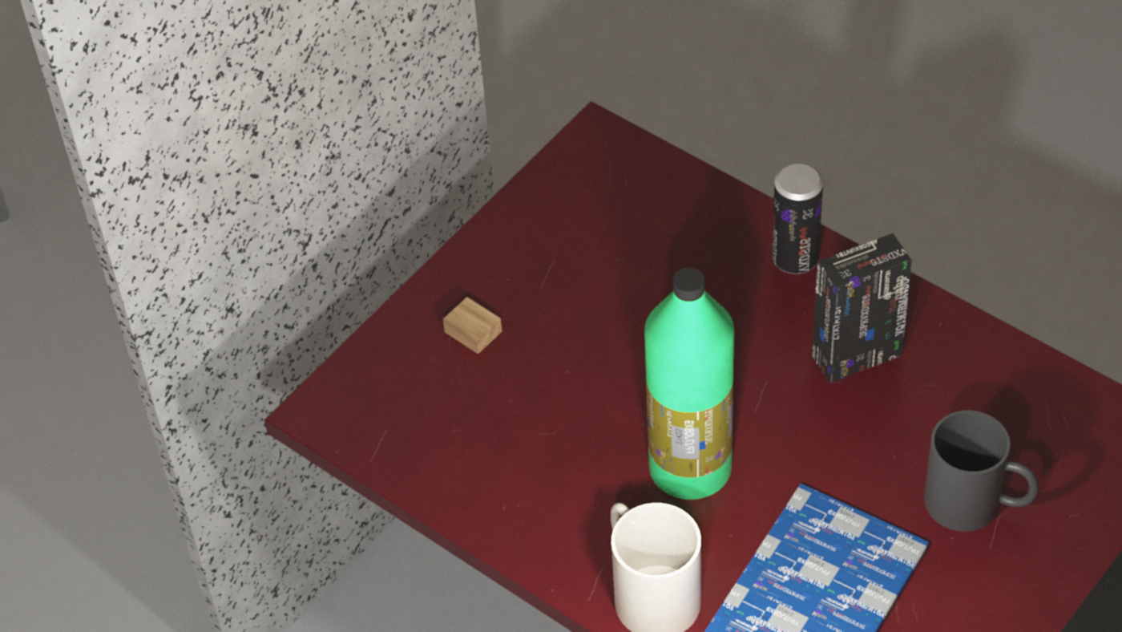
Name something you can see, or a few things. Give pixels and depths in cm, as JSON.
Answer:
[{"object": "bottle", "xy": [689, 390], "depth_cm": 239.5}, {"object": "block", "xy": [472, 325], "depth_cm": 267.5}]

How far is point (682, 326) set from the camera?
2.348 m

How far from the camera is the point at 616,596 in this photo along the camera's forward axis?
2434 mm

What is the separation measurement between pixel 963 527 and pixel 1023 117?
1505 millimetres

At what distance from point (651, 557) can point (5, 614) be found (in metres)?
1.261

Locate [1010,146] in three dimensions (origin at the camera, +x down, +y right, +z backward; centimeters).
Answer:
(-26.8, 71.0, -383.2)

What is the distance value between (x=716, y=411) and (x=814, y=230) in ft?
1.077

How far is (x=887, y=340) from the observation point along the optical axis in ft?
8.580

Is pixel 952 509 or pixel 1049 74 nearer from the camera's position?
pixel 952 509

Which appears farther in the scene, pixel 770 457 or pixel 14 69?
pixel 14 69

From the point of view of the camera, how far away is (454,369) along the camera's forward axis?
2.667m

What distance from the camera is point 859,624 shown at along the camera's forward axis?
2432mm

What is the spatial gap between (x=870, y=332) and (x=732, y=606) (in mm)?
347

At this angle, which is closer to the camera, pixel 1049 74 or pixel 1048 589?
pixel 1048 589

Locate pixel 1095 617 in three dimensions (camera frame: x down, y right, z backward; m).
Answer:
(0.284, 0.505, -2.287)

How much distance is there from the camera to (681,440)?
2465 millimetres

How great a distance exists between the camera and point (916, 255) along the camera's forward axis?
3703mm

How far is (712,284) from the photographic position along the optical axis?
272.5cm
